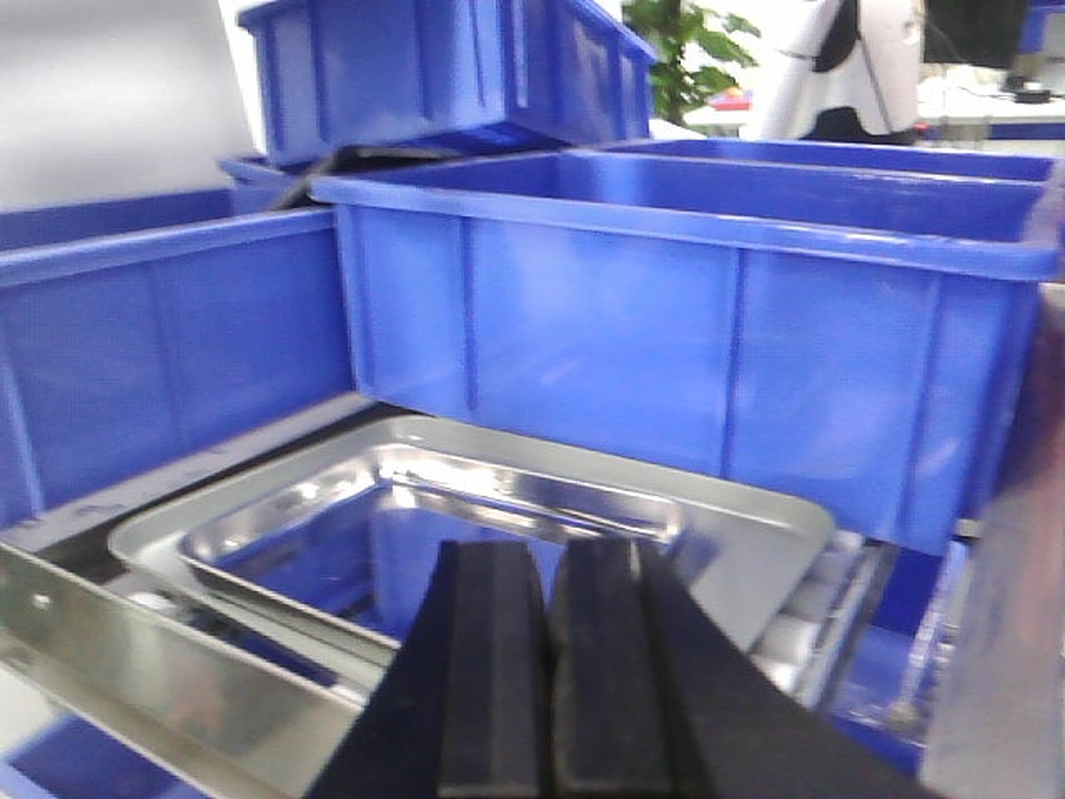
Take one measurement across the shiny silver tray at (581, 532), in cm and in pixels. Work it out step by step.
Physical size ≈ 39.5 cm
Edges: (112, 538), (834, 529)
Apparent size = √((834 − 112)² + (538 − 529)²) = 722 px
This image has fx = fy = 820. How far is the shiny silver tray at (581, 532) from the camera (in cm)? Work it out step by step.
Distance from the camera = focal length × physical size / apparent size = 820 × 39.5 / 722 = 44.9 cm
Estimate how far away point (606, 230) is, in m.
0.48
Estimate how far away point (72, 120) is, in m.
0.96
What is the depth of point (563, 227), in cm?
50.1
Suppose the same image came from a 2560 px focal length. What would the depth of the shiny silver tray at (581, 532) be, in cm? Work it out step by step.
Distance from the camera = focal length × physical size / apparent size = 2560 × 39.5 / 722 = 140.1 cm
